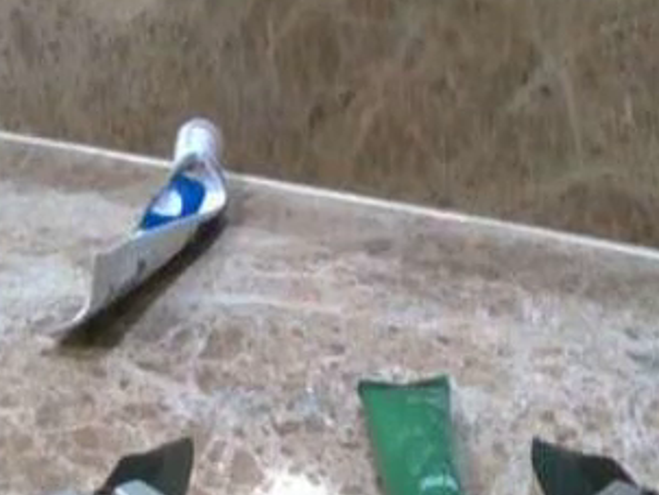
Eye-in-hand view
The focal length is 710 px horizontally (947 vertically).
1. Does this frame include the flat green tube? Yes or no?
yes
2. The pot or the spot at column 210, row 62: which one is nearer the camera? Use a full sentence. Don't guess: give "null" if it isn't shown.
null
